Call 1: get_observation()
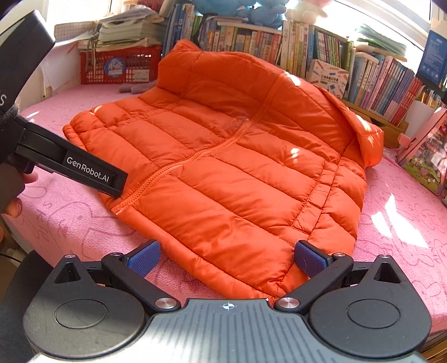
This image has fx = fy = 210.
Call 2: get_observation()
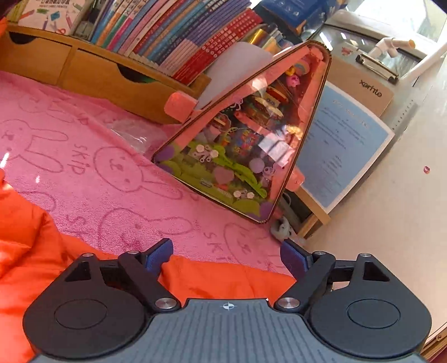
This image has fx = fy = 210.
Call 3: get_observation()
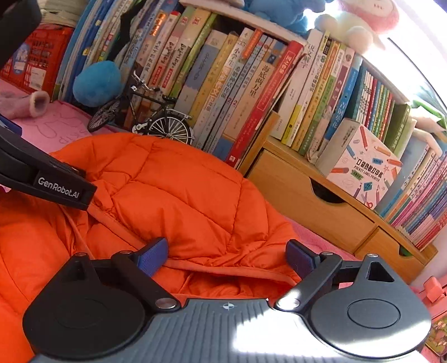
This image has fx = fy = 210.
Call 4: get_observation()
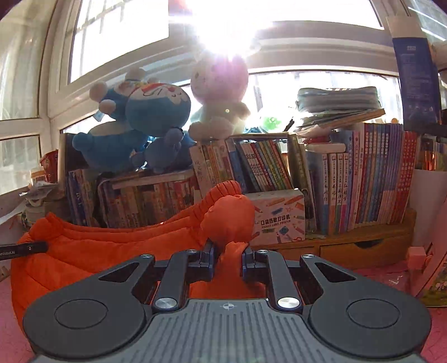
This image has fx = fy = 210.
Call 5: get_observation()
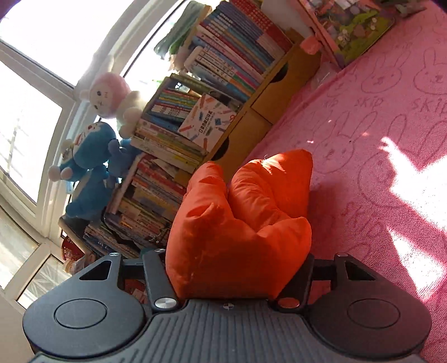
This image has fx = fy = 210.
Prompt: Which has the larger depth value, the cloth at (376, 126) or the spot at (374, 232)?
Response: the cloth at (376, 126)

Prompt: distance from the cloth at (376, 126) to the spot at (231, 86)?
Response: approximately 14.6 inches

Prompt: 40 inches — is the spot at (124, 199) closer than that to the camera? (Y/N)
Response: Y

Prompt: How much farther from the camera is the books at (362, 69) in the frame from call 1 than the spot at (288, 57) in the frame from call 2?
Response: 11.1 inches

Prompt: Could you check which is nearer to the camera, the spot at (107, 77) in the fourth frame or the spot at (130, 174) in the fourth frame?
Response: the spot at (130, 174) in the fourth frame

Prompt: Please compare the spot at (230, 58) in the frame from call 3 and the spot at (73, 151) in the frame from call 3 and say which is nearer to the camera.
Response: the spot at (73, 151) in the frame from call 3

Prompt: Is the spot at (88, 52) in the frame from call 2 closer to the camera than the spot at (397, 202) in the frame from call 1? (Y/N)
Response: Y

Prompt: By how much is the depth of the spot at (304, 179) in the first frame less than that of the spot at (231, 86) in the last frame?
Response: 9.1 inches

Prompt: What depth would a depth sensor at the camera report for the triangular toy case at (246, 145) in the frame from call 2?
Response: approximately 9.6 inches

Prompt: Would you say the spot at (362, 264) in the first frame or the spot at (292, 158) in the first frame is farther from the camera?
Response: the spot at (292, 158) in the first frame

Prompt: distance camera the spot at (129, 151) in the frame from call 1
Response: approximately 8.7 inches

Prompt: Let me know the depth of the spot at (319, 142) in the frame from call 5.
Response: approximately 10.5 inches

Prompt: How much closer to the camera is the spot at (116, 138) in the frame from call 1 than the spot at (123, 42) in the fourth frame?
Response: 10.6 inches

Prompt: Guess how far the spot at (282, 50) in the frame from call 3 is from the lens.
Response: approximately 9.3 inches

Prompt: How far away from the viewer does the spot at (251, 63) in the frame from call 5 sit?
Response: approximately 17.8 inches

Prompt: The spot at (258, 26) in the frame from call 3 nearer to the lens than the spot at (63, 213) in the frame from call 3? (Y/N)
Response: N

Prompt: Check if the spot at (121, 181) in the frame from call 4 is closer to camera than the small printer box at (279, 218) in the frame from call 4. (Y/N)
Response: N

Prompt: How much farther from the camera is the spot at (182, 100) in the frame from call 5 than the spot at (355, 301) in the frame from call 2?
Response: 18.0 inches

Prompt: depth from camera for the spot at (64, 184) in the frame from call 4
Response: approximately 16.9 inches

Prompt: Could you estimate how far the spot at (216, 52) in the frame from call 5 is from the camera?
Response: approximately 16.7 inches

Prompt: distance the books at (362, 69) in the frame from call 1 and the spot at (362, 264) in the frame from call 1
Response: approximately 26.4 inches

